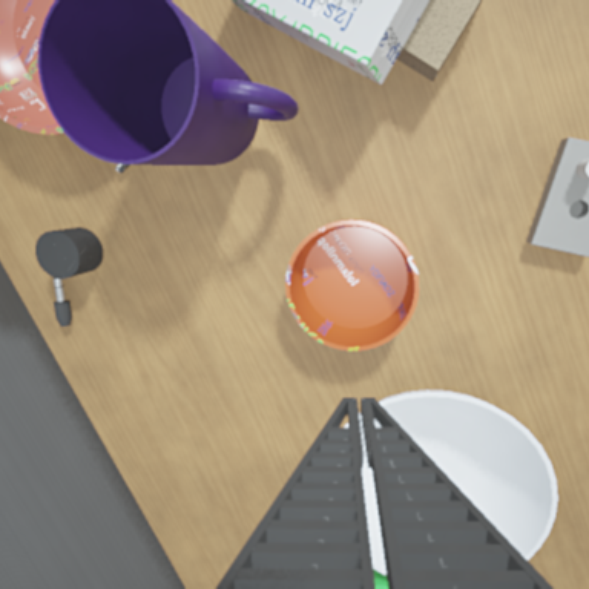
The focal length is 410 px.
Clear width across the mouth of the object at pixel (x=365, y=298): 8 cm
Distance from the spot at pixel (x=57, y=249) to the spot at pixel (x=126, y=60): 15 cm
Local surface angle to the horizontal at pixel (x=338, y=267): 0°
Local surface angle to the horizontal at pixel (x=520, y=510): 57°
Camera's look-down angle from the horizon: 70°
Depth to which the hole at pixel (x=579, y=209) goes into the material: 1 cm
